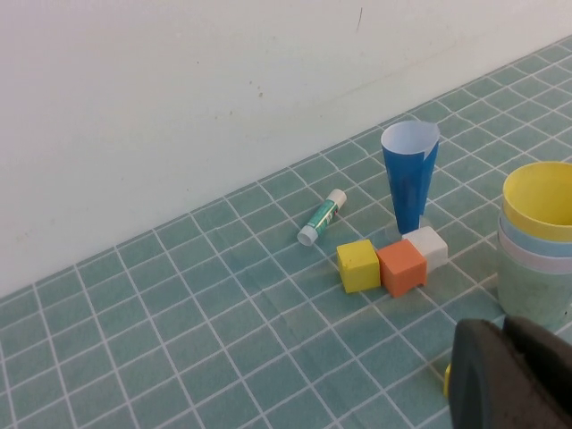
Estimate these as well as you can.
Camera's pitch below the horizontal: 40 deg
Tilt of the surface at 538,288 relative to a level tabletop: 82 deg
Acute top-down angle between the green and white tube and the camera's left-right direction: 57 deg
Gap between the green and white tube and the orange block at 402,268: 8.6 cm
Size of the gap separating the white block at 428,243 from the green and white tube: 9.4 cm
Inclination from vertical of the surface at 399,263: 87 deg
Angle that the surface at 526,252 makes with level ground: 89 deg
